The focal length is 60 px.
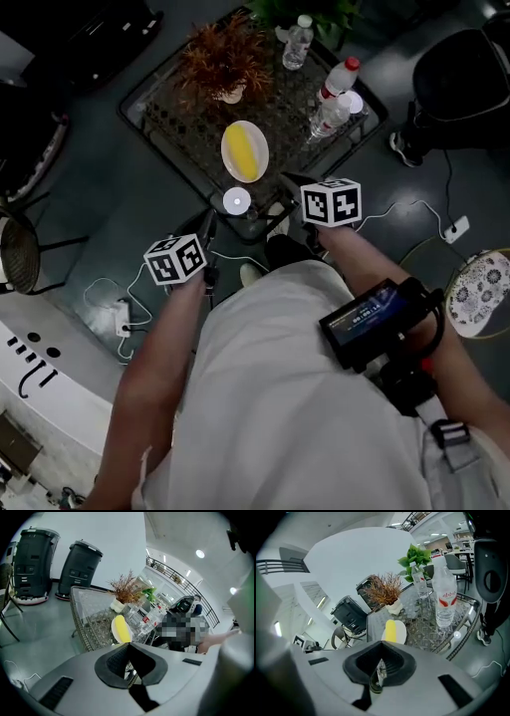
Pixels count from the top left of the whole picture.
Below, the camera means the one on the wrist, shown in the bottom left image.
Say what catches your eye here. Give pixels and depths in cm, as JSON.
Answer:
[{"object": "plate", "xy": [114, 628], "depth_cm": 29.6}]

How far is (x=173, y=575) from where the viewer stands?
3.535 m

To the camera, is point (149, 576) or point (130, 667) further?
point (149, 576)

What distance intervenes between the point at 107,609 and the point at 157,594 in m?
4.761

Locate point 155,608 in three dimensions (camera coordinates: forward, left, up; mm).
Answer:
(483, -235, 45)

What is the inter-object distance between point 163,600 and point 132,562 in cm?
344.0

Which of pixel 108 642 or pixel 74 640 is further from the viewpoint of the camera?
pixel 74 640

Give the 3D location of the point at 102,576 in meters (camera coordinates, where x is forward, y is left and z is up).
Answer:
(1.673, 0.812, 1.199)

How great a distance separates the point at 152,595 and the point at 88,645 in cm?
61.4

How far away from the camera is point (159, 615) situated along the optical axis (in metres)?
0.385

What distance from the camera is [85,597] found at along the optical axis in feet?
1.112

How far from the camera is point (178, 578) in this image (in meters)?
3.352

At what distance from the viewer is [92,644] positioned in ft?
0.600

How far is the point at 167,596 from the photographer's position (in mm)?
3891

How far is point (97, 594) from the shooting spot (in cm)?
45.0

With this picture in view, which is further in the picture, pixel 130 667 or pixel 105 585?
pixel 105 585

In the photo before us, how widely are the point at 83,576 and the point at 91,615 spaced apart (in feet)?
3.340

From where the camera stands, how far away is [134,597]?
1.210 feet
